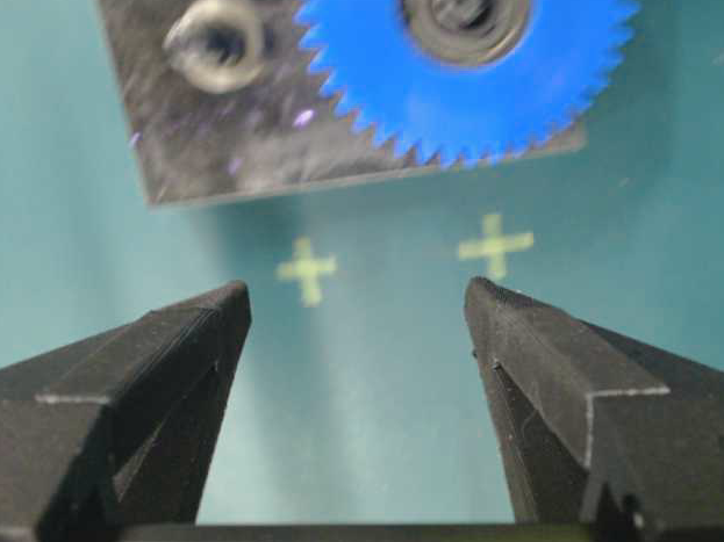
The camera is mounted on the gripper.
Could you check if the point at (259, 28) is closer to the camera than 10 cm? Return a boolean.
False
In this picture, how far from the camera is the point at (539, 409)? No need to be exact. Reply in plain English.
The camera is separated from the point at (539, 409) by 12 cm.
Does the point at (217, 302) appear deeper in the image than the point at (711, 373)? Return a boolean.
True
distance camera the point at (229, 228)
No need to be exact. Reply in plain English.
The point at (229, 228) is at a depth of 29 cm.
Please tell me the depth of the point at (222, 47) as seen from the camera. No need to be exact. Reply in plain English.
From the viewpoint of this photo, the point at (222, 47) is 21 cm away.
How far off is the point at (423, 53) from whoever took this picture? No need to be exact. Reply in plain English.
Seen from the camera, the point at (423, 53) lies at a depth of 19 cm.
